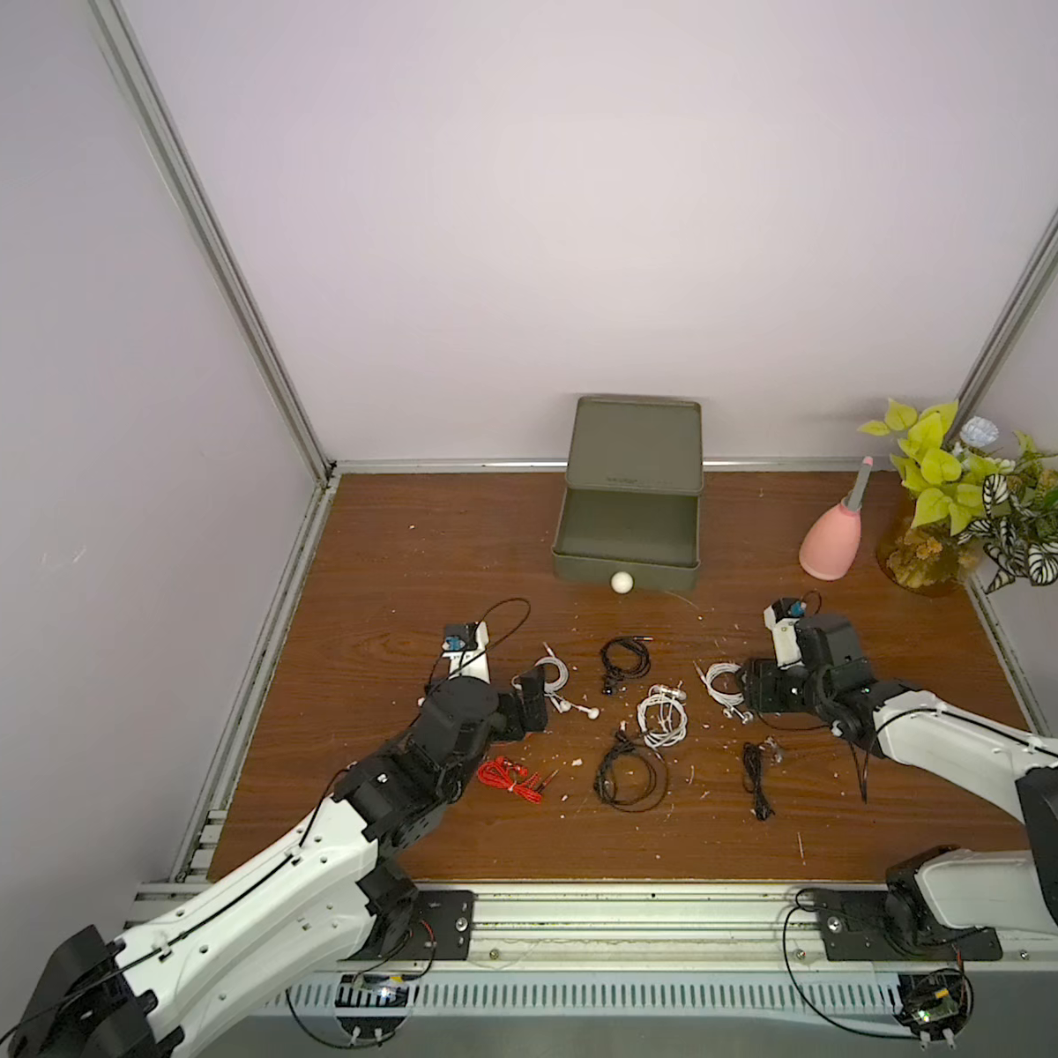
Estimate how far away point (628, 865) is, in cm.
79.5
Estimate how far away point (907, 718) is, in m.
0.602
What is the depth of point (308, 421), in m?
1.192
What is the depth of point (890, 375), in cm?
110.0
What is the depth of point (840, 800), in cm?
84.8
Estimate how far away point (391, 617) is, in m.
1.034
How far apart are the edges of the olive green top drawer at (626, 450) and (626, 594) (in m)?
0.228
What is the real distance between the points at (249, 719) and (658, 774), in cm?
60.3
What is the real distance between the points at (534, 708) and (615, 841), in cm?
23.3
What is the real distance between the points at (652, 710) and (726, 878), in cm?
22.8
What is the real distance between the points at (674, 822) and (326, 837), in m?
0.460
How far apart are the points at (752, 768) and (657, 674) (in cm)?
18.5
